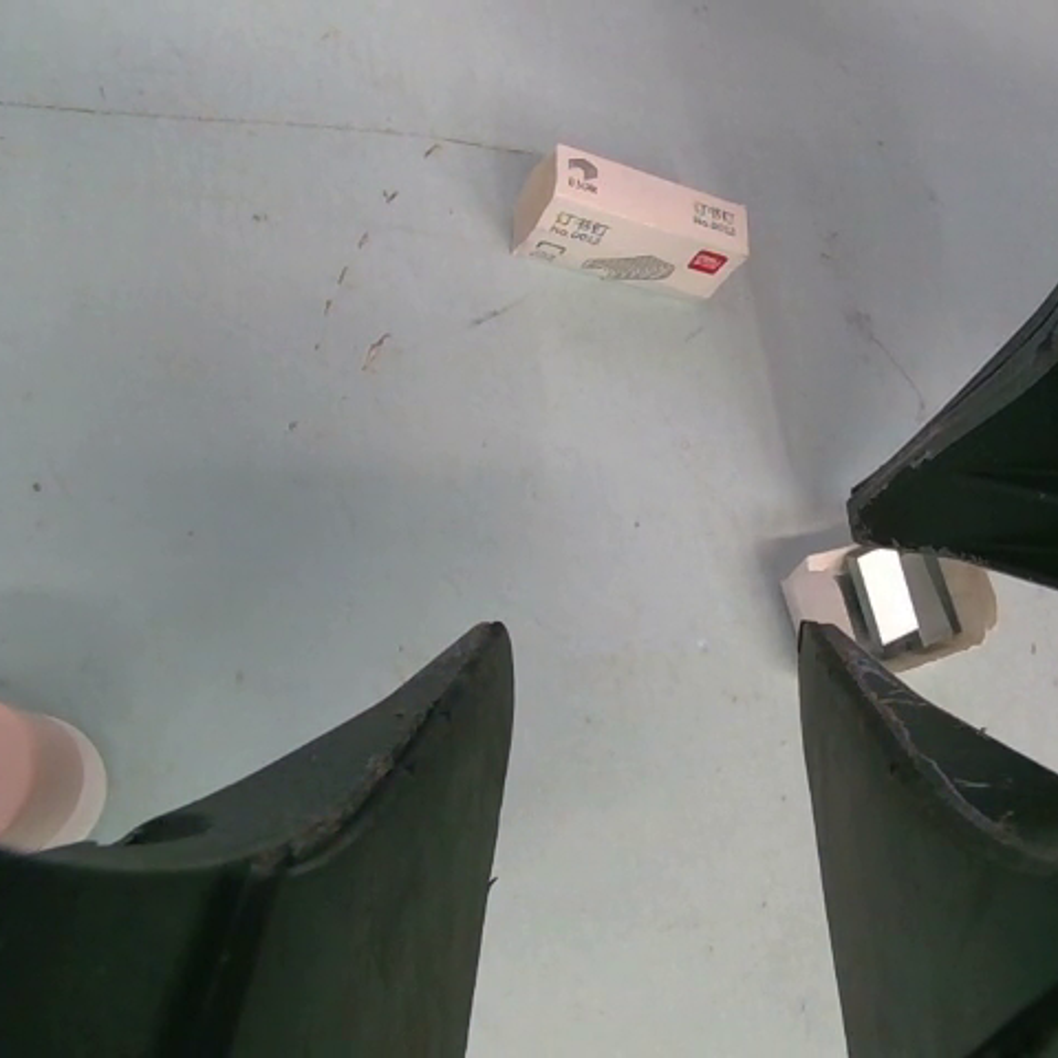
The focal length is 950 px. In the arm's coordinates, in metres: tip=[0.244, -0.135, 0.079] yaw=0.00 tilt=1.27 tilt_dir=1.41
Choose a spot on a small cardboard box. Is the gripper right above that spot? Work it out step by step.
Small cardboard box: pixel (622, 225)
Going straight down, the gripper lands at: (506, 713)
Gap right in the image ≈ 0.014 m
Gap up in the image ≈ 0.115 m
Image right, in the arm's axes = (cos(yaw), sin(yaw)) = (cos(0.00), sin(0.00)) = (1.000, 0.000)
Image up, in the arm's axes = (-sin(yaw), cos(yaw)) = (0.000, 1.000)
Move = gap right * image right + gap up * image up = 0.014 * (1.000, 0.000) + 0.115 * (0.000, 1.000) = (0.014, 0.115) m
New position = tip + move = (0.244, -0.135) + (0.014, 0.115) = (0.258, -0.020) m
Length of the move = sqrt(0.014^2 + 0.115^2) = 0.116 m
Lined up (within 0.02 m)? 0.116 >= 0.02, so no
